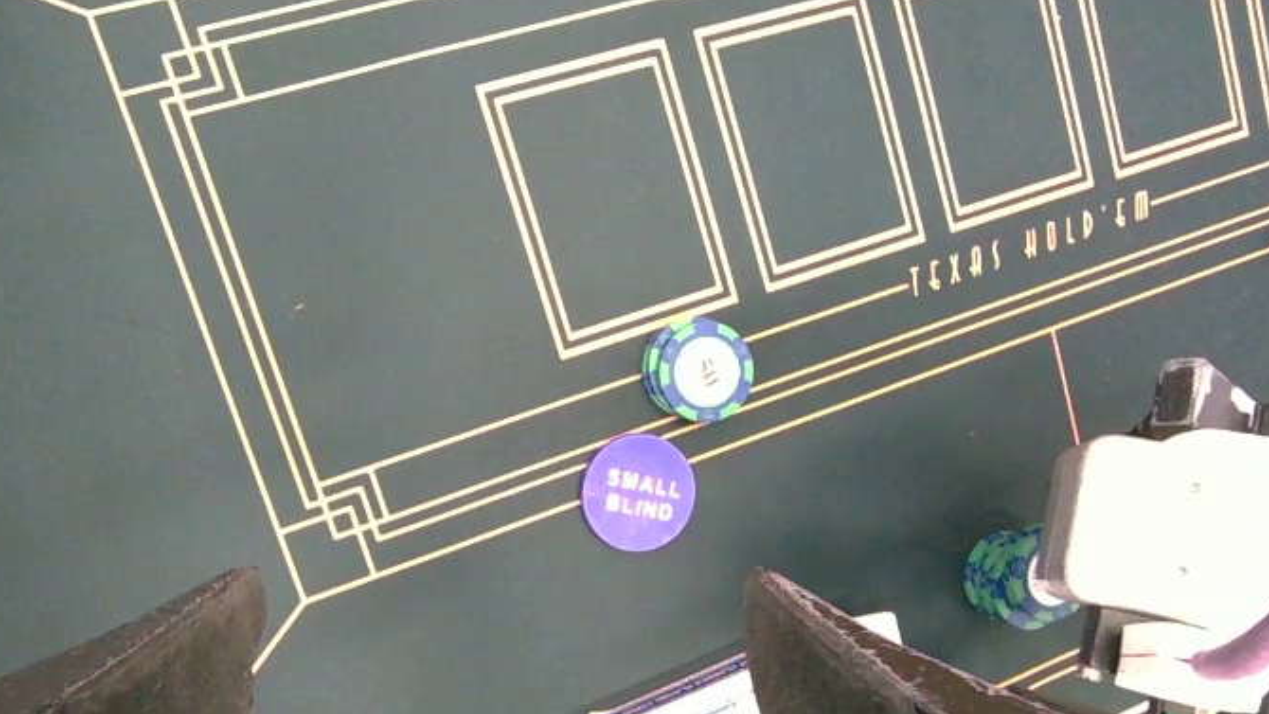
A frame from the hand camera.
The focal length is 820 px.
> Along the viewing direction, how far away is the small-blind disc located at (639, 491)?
33 centimetres
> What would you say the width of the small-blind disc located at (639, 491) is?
5 centimetres
